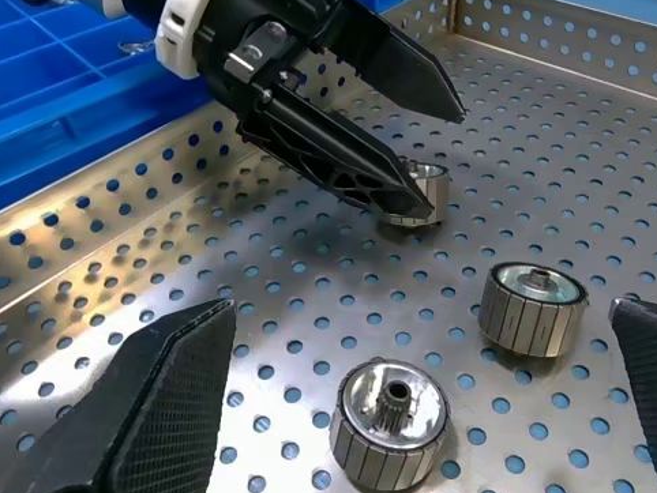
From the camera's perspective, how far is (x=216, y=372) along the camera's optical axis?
0.092 metres

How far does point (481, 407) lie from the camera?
7.26 inches

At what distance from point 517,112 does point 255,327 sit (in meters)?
0.204

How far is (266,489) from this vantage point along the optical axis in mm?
171

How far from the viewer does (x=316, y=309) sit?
222 millimetres

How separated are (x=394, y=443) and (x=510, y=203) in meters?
0.147

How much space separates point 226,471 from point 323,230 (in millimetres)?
119

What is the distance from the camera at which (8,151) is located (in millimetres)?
238

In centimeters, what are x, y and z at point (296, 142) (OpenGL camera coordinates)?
(-1.2, 3.9, -20.5)

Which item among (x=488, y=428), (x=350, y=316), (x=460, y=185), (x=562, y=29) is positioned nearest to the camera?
(x=488, y=428)

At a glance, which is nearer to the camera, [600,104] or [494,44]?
[600,104]

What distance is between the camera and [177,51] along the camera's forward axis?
0.202 metres

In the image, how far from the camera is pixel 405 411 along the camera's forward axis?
0.522 ft

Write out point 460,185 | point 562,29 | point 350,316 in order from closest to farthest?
1. point 350,316
2. point 460,185
3. point 562,29

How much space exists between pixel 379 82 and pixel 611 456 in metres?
0.186

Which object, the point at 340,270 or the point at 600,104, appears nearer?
the point at 340,270

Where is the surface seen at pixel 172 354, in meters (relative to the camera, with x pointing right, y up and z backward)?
(-0.022, -0.015, -0.075)

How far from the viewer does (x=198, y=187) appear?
288 mm

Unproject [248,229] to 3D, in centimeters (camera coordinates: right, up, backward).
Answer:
(-3.8, 0.8, -26.2)

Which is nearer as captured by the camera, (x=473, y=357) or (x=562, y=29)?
(x=473, y=357)

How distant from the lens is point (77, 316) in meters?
0.233

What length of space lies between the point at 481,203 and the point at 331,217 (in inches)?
2.88
